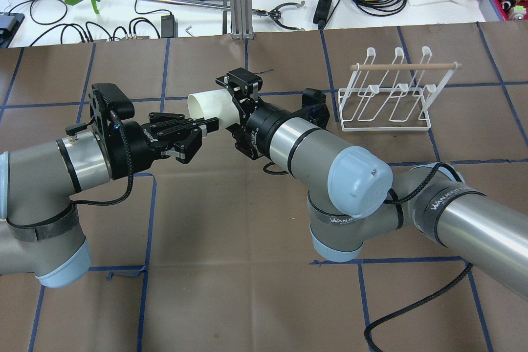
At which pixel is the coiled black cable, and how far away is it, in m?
(376, 8), 1.206 m
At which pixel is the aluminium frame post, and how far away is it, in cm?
(241, 26), 102.7 cm
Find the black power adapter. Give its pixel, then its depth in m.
(168, 24), 1.216 m
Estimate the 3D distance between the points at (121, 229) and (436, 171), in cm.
68.5
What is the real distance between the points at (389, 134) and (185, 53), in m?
0.648
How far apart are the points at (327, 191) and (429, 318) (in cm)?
51.9
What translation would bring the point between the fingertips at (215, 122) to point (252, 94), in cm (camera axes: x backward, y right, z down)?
4.5, 5.9, -3.6
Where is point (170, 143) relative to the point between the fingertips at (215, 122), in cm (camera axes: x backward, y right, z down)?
7.1, -6.0, 4.2
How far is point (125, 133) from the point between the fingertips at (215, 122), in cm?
15.4
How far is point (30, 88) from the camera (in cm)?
104.2
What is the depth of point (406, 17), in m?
1.173
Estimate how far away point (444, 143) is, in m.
0.884
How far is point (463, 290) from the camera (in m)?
0.741
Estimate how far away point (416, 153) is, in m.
0.878
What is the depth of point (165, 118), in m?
0.547
